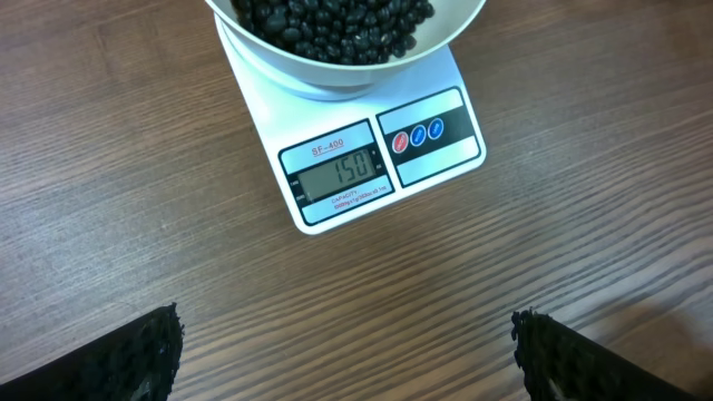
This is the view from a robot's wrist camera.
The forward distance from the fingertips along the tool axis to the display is 164 mm.
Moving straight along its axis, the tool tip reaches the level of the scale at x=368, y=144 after 175 mm.
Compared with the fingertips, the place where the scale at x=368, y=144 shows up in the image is higher.
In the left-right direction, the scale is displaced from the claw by 8 mm right.
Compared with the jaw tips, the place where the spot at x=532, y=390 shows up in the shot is lower.
